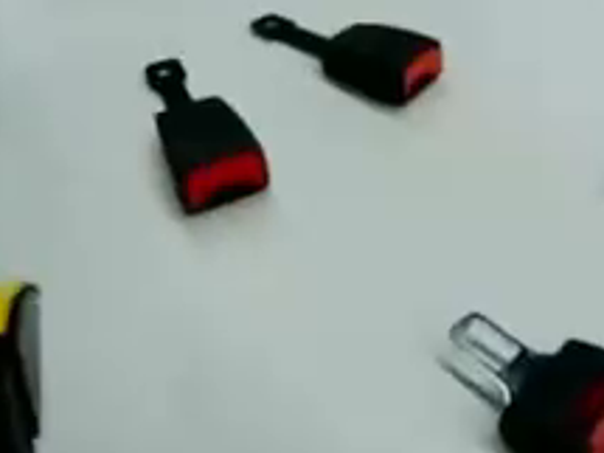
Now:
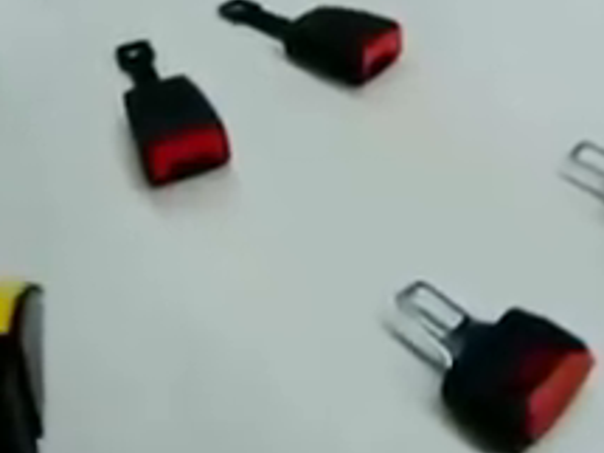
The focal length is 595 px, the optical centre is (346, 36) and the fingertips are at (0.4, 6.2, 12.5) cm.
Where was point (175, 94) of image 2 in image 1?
[210, 116]
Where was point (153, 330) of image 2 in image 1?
[191, 364]
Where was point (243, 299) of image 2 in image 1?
[286, 332]
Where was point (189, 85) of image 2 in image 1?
[224, 107]
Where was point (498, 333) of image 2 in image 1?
[558, 366]
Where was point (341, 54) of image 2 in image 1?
[381, 73]
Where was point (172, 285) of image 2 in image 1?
[211, 317]
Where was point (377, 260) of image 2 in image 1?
[424, 286]
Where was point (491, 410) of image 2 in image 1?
[552, 445]
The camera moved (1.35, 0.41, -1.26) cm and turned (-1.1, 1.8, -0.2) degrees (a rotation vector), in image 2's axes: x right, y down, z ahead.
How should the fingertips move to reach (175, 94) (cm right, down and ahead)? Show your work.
Same point in image 1: (210, 116)
Lens distortion: too large to triangulate
Depth by eye ≈ 34.0 cm
Right of the camera ≈ -10.1 cm
Down from the camera ≈ 3.4 cm
From the fingertips = (right, down, depth) − fingertips = (-10.1, 3.4, 34.0) − (0.4, 6.2, 12.5) = (-10.5, -2.8, 21.5) cm
Between the fingers? no
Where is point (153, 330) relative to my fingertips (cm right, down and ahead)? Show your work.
Same point in image 1: (191, 364)
Lens distortion: too large to triangulate
Depth by eye ≈ 23.2 cm
Right of the camera ≈ -8.6 cm
Down from the camera ≈ 13.1 cm
From the fingertips = (right, down, depth) − fingertips = (-8.6, 13.1, 23.2) − (0.4, 6.2, 12.5) = (-9.0, 6.9, 10.7) cm
Between the fingers? no
